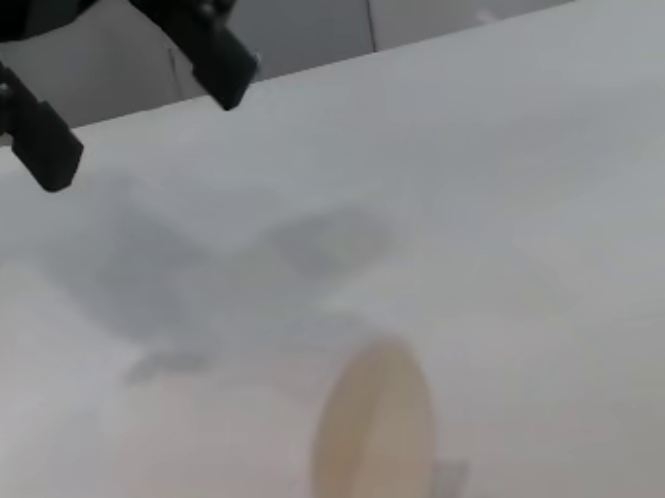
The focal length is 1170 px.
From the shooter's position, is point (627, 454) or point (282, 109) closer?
point (627, 454)

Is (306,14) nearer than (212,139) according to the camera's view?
No

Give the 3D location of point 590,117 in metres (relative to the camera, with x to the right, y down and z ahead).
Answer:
(0.129, -0.066, 0.598)

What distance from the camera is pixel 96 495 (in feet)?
1.307

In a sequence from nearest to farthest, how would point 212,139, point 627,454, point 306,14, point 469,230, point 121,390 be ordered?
point 627,454
point 121,390
point 469,230
point 212,139
point 306,14

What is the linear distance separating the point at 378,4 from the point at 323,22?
0.295 ft

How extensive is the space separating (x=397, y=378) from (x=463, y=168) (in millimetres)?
171

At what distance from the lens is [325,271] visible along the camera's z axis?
1.652 feet

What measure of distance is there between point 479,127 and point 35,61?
1315 millimetres

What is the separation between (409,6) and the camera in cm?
175.0

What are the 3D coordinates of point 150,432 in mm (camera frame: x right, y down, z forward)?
(-65, 66, 423)

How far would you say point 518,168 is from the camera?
0.561m

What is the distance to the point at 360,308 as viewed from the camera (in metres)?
0.476

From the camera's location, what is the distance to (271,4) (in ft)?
5.968

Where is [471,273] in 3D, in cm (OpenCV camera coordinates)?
(5.7, 1.0, 48.8)

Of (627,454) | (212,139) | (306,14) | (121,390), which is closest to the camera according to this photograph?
(627,454)

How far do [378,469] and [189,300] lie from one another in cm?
13.9

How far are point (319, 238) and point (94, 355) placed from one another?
117 millimetres

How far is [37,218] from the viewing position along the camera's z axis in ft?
1.905

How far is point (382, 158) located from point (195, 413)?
206 millimetres

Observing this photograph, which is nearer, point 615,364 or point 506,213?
point 615,364

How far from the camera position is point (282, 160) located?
1.978 feet

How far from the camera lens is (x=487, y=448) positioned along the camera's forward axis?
396 mm
